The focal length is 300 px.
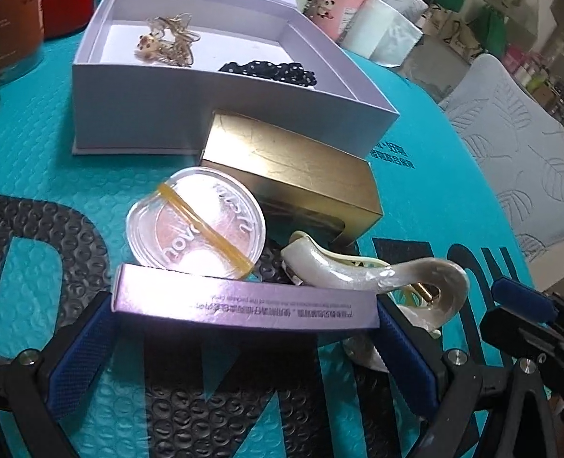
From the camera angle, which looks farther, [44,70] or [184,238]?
[44,70]

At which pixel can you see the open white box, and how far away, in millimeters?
[222,76], 131 millimeters

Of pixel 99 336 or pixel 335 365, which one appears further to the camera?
pixel 335 365

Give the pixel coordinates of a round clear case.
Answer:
(196, 227)

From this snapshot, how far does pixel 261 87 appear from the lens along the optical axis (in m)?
0.14

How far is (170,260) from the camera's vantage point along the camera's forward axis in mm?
97

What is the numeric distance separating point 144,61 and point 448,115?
0.61 meters

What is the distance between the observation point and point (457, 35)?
1.70m

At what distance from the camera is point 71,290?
0.330 ft

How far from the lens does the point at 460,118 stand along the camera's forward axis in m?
0.52

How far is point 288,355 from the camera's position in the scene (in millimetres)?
131

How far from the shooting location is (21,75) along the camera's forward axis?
0.14 metres

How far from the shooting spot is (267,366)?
12.4 centimetres

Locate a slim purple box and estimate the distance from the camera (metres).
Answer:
(245, 304), 0.082 metres

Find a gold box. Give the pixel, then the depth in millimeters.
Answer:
[288, 172], 140 millimeters

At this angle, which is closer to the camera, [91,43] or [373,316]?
[373,316]

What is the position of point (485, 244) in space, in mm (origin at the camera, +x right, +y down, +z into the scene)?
(243, 22, 289)

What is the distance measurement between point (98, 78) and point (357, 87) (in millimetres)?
213

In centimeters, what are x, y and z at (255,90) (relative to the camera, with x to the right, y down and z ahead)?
(-1.3, -7.4, 14.6)

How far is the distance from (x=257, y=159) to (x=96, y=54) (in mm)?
153
